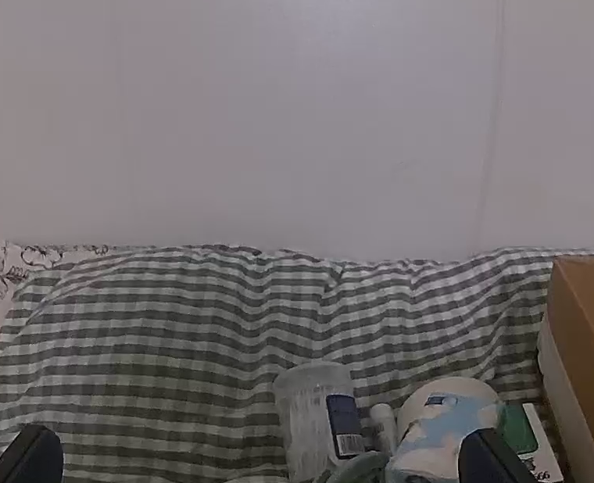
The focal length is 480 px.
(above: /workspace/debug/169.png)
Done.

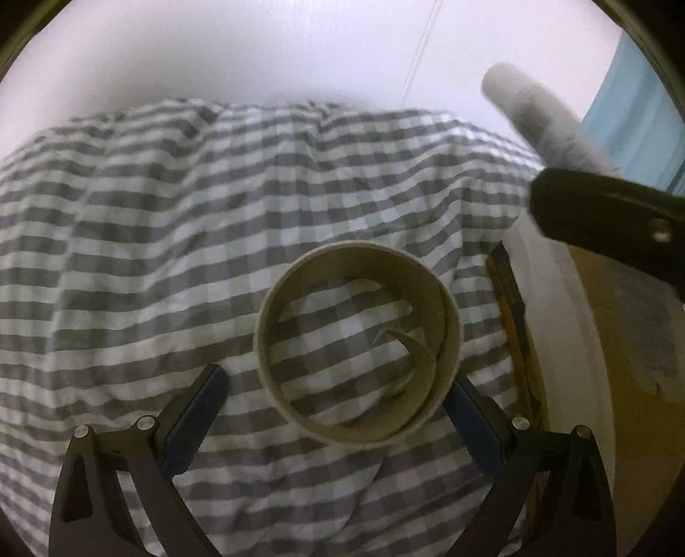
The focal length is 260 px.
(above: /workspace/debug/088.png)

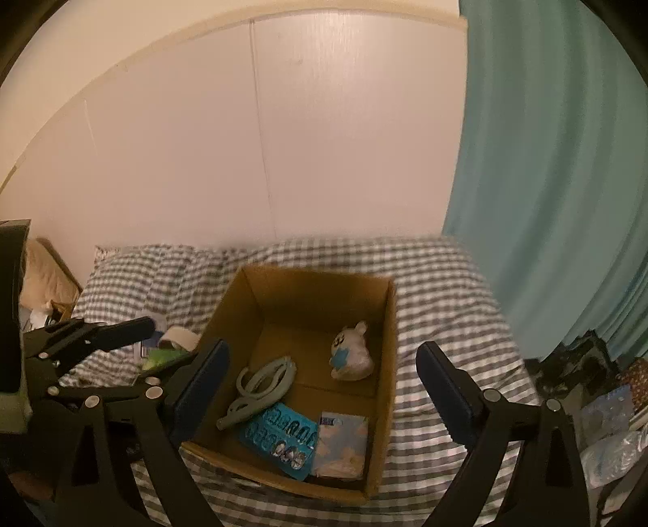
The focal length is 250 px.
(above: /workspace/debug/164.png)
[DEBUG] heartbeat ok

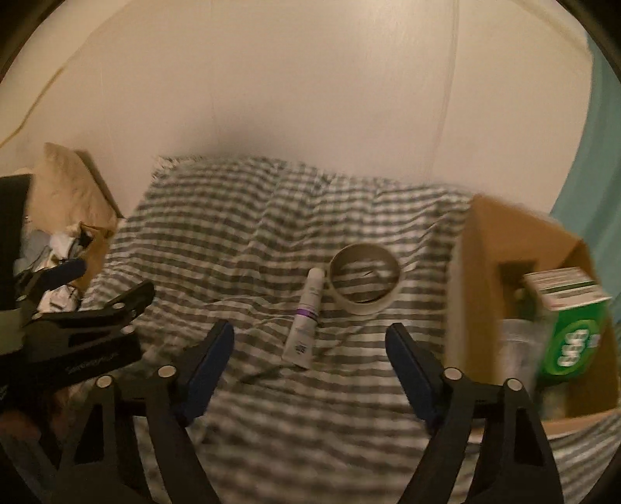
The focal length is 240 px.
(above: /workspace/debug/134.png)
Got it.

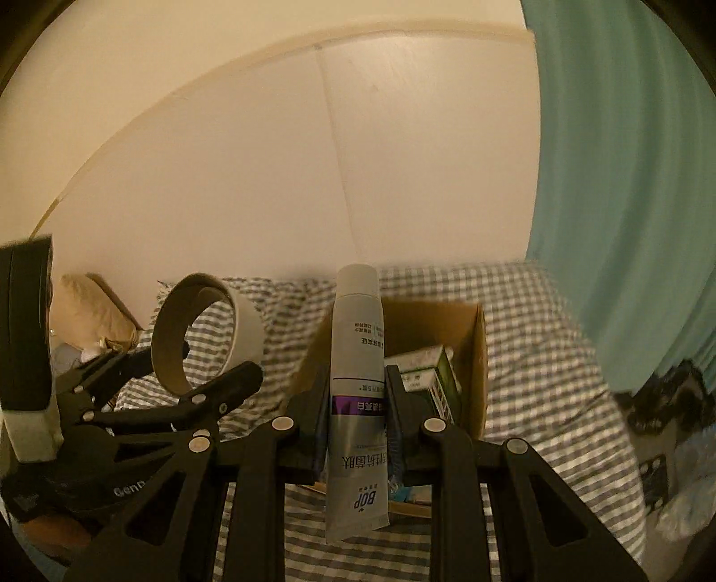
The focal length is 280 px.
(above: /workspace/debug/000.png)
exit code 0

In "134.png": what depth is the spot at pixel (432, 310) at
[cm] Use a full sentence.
The z-distance from the camera to the spot at pixel (432, 310) is 23.9 cm.
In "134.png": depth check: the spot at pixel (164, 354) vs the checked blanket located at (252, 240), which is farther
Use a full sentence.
Seen from the camera, of the spot at pixel (164, 354) and the checked blanket located at (252, 240) the further one is the checked blanket located at (252, 240).
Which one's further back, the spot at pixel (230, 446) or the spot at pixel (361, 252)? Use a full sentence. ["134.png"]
Of the spot at pixel (230, 446) and the spot at pixel (361, 252), the one sitting further away is the spot at pixel (361, 252).
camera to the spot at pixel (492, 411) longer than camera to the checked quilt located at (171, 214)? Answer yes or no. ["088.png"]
no
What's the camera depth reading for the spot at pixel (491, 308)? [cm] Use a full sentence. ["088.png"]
The z-distance from the camera to the spot at pixel (491, 308) is 13.3 cm.
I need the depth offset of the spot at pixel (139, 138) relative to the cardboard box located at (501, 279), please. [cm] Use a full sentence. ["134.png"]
Seen from the camera, the spot at pixel (139, 138) lies further off than the cardboard box located at (501, 279) by about 15.5 cm.
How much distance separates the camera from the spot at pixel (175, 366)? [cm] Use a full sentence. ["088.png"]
From the lens, the spot at pixel (175, 366) is about 9.7 cm away.
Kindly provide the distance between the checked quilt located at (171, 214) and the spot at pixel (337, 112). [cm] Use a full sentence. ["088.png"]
The real-world distance between the checked quilt located at (171, 214) and the spot at pixel (337, 112) is approximately 13.4 cm.
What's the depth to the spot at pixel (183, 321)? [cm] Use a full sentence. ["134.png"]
Looking through the camera, the spot at pixel (183, 321) is about 24.2 cm away.
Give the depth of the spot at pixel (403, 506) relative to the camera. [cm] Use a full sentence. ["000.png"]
Judging by eye, the spot at pixel (403, 506) is 16.5 cm from the camera.
